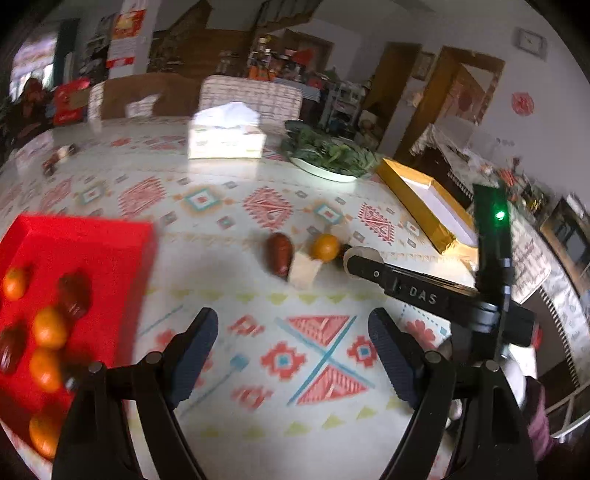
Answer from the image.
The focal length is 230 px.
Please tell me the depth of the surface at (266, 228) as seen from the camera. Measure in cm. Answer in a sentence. Seen from the camera, the surface at (266, 228) lies at a depth of 27.6 cm.
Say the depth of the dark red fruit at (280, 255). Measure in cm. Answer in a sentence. Looking through the camera, the dark red fruit at (280, 255) is about 21.5 cm away.
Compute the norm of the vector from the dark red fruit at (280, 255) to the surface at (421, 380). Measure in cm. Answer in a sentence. The straight-line distance between the dark red fruit at (280, 255) and the surface at (421, 380) is 16.9 cm.
